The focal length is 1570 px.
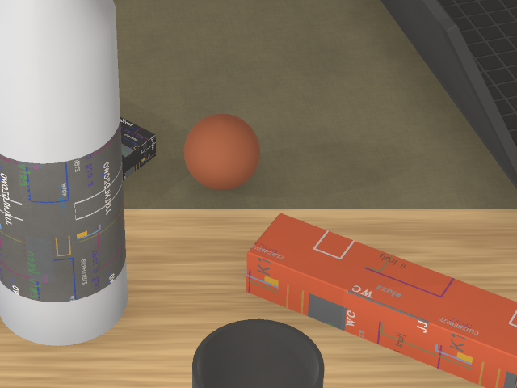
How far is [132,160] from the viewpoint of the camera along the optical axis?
1.158 metres

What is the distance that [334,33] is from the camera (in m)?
1.315

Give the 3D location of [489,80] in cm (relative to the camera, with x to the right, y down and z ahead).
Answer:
(18.4, -9.0, 124.6)

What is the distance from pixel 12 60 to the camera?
0.884 metres

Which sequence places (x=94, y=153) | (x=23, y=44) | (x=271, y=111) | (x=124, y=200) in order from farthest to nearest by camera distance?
1. (x=271, y=111)
2. (x=124, y=200)
3. (x=94, y=153)
4. (x=23, y=44)

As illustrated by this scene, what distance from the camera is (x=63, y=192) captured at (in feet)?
3.109

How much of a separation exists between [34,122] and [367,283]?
10.02 inches

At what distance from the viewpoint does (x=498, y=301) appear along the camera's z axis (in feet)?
3.342

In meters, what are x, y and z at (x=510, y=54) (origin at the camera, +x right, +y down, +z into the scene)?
(0.205, -0.113, 1.274)

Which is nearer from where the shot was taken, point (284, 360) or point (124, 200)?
point (284, 360)

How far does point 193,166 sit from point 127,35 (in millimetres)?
217

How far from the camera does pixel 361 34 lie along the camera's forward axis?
1.315 metres

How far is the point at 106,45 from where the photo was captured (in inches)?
35.66

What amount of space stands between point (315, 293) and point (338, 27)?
13.80 inches

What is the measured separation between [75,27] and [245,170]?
0.273 meters

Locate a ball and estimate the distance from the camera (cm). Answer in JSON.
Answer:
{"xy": [221, 151], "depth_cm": 111.8}

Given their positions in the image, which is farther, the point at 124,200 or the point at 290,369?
the point at 124,200

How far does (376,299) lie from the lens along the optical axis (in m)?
1.018
